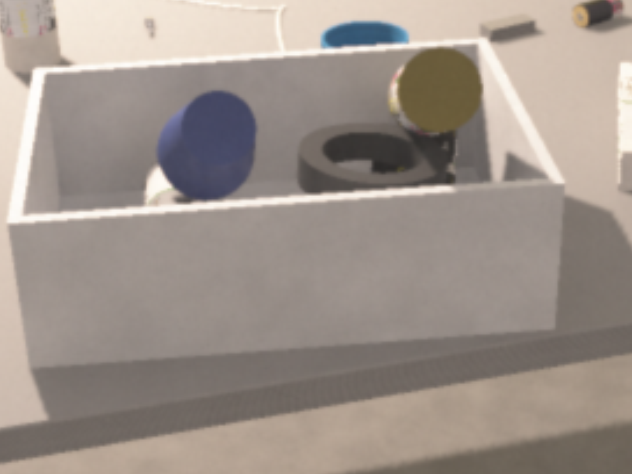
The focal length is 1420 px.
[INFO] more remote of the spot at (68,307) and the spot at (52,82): The spot at (52,82)
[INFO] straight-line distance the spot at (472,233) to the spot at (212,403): 0.215m
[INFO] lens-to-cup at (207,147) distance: 1.012m
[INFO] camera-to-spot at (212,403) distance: 0.984m
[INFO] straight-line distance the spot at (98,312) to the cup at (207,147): 0.140m
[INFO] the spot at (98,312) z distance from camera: 0.992m
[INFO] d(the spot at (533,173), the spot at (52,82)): 0.409m
